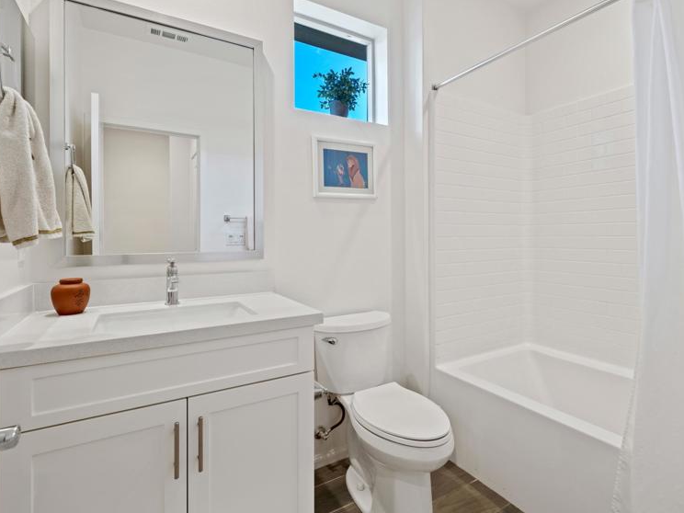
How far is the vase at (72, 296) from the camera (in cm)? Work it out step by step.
Opposite edges: (50, 295), (90, 295)
True span ≈ 14.3 cm
Span in the image = 90 - 50 = 40 px
Focal length ≈ 370 px
Distance from the camera = focal length * true span / span in the image = 370 * 14.3 / 40 = 132.3 cm
